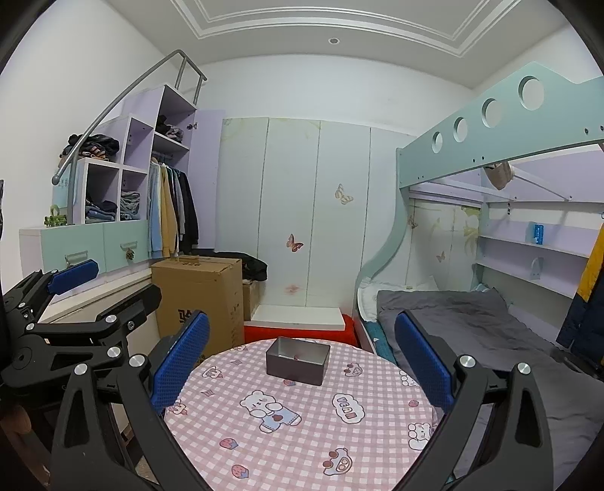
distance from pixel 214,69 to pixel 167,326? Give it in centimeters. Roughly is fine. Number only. 209
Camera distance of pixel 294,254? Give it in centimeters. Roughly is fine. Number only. 174
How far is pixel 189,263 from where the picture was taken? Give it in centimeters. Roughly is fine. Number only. 114
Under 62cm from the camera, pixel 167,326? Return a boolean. false
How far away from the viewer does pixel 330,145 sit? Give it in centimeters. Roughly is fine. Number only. 163
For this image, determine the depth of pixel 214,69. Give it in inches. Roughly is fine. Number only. 61
